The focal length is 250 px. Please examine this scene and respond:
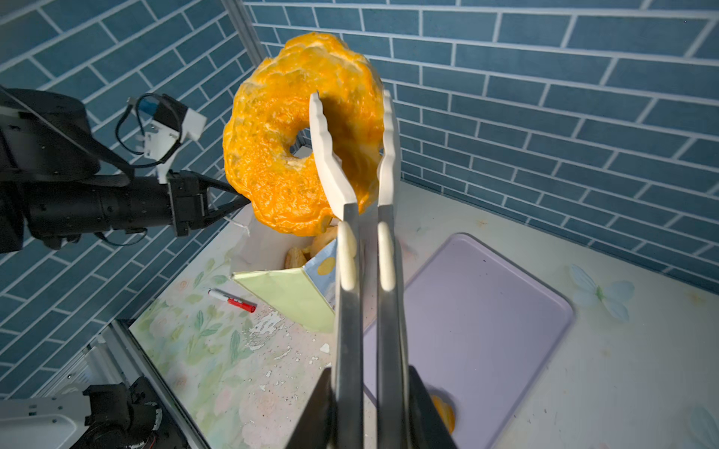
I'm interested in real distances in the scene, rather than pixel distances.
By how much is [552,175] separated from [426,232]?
274mm

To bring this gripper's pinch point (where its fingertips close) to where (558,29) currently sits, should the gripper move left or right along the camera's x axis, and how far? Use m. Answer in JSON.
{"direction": "right", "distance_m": 0.256}

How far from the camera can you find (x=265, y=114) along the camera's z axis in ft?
0.535

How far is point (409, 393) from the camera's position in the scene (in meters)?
0.075

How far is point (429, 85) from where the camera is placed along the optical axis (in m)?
0.494

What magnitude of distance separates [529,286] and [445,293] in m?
0.170

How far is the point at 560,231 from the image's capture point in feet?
1.835

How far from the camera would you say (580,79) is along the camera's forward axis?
1.177 ft

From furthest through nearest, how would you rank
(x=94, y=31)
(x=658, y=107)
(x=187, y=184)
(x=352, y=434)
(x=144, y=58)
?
(x=144, y=58)
(x=94, y=31)
(x=658, y=107)
(x=187, y=184)
(x=352, y=434)

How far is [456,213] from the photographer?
646mm

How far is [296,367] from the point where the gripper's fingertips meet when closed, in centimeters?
50.4

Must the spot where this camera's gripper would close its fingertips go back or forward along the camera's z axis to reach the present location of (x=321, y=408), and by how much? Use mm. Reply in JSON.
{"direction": "back", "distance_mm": 26}

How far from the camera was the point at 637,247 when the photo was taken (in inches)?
19.05

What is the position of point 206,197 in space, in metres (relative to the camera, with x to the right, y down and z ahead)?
(-0.198, -0.044, 0.315)

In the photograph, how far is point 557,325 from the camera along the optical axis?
47.7 centimetres

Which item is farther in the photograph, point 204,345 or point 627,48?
point 204,345

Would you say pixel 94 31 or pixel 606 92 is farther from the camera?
pixel 94 31

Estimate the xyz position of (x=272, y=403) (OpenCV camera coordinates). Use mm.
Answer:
(-187, 313, 504)

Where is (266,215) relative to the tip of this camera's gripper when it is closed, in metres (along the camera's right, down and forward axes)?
(-0.064, -0.063, 0.072)

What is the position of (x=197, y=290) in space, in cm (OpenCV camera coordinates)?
(-45.4, 14.0, 68.1)

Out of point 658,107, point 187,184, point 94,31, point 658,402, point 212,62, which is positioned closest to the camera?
point 187,184

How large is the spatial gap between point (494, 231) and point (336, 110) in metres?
0.560

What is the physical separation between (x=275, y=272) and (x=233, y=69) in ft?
2.116

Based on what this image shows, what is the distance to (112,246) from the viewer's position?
618mm

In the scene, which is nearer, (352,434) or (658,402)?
(352,434)

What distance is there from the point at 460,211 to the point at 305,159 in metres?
0.562

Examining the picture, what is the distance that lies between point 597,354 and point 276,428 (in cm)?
59.8
